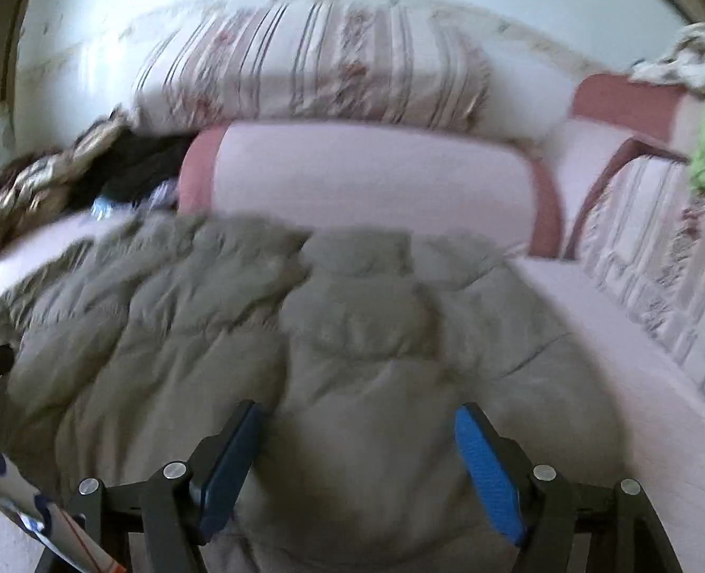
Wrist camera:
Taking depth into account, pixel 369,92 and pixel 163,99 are 42.1cm apart.
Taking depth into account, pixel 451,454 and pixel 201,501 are 10.5cm apart.
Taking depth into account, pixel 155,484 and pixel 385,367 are 11.6cm apart.
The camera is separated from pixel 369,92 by 53.3cm.
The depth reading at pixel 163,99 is 50.9cm.
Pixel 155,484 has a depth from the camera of 5.9cm.
